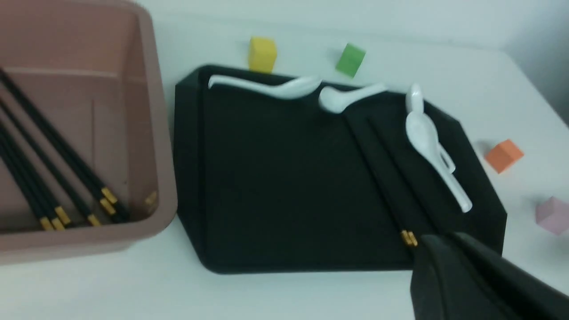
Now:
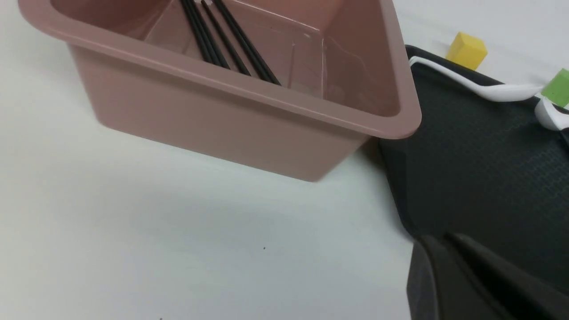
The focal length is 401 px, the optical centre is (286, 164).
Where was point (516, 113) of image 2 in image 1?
[305, 106]
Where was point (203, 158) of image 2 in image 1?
[20, 268]
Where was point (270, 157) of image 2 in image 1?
[74, 253]
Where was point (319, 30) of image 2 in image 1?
[116, 75]
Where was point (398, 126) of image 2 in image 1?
[154, 225]
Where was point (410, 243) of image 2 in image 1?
[209, 272]
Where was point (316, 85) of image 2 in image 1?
[121, 141]
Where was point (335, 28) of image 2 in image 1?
[128, 76]
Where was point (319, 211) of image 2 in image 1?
[131, 275]
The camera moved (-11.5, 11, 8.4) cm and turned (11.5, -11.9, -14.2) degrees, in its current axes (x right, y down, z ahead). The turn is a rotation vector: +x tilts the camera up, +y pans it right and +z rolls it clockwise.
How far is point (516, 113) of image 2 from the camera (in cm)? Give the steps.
In image 1: (305, 106)
Lens distortion: small
Corrected for the turn = (305, 106) rotated by (-11.5, 11.9, 14.2) degrees = (394, 203)
Disparity in x = 394 - 516 = -122 px
Pixels from centre = 394 - 286 = 108 px
Depth = (focal length * move right - pixels from centre * move ahead) / disparity = (401 * (-11.5) - 108 * 8.4) / (-122) = (-4611.5 - 907.2) / (-122) = -5518.7 / (-122) = 45.2 cm
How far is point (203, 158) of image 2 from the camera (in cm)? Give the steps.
In image 1: (20, 268)
Lens distortion: small
Corrected for the turn = (20, 268) rotated by (-11.5, 11.9, 14.2) degrees = (91, 285)
Disparity in y = 285 - 158 = 127 px
Pixels from centre = 285 - 164 = 121 px
Depth = (focal length * move down - pixels from centre * move ahead) / disparity = (401 * 11 - 121 * 8.4) / 127 = (4411 - 1016.4) / 127 = 3394.6 / 127 = 26.7 cm
